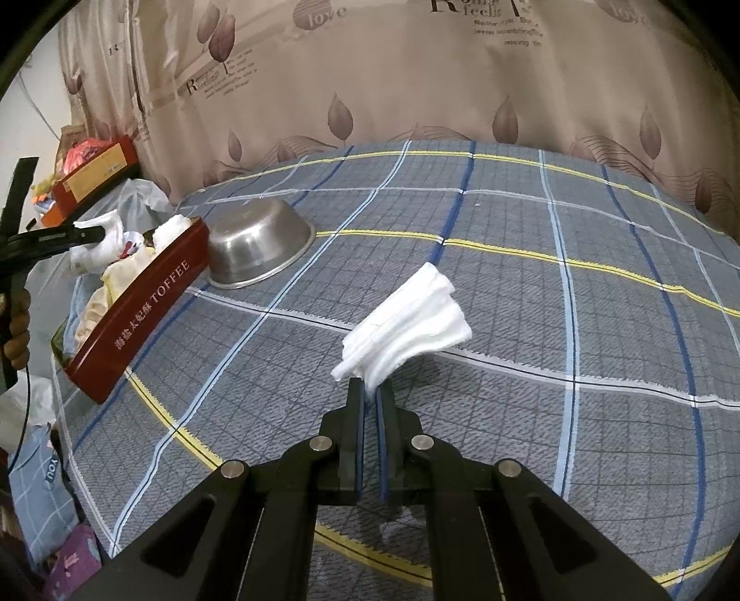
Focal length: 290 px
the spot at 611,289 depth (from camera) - 6.1 inches
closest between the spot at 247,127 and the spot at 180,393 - the spot at 180,393
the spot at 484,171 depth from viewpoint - 12.4 inches
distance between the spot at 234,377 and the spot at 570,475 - 7.8 inches
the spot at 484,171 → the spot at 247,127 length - 20.0 inches
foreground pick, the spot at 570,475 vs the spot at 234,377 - the spot at 570,475
